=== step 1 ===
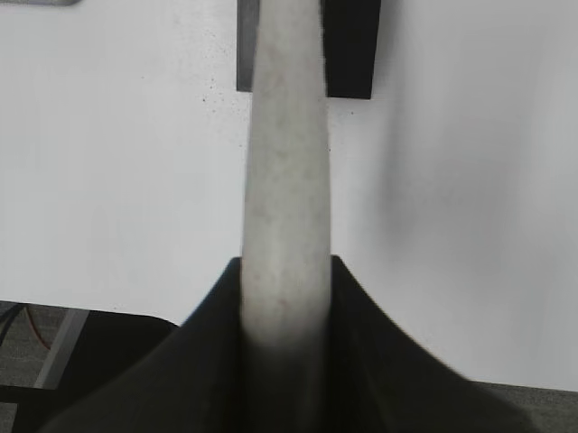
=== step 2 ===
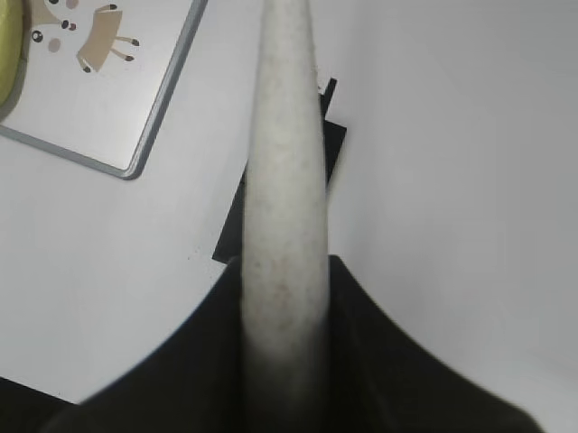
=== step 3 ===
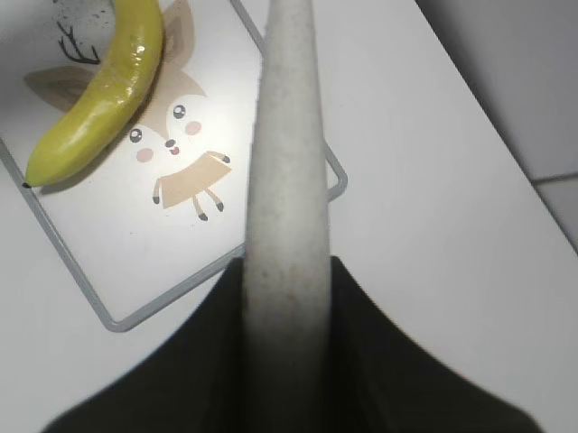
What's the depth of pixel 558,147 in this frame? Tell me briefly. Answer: The camera sees pixel 558,147 at a depth of 13.5 inches.
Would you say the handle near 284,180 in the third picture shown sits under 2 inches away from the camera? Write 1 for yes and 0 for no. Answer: 0
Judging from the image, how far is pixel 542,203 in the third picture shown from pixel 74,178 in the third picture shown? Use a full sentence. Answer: In the real scene, pixel 542,203 in the third picture shown and pixel 74,178 in the third picture shown are separated by 14.9 inches, point to point.
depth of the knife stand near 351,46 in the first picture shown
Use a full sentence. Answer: From the lens, the knife stand near 351,46 in the first picture shown is about 9.6 inches away.
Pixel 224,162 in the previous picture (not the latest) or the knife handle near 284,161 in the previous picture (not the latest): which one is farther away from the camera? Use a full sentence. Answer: For pixel 224,162 in the previous picture (not the latest) versus the knife handle near 284,161 in the previous picture (not the latest), the deeper object is pixel 224,162 in the previous picture (not the latest).
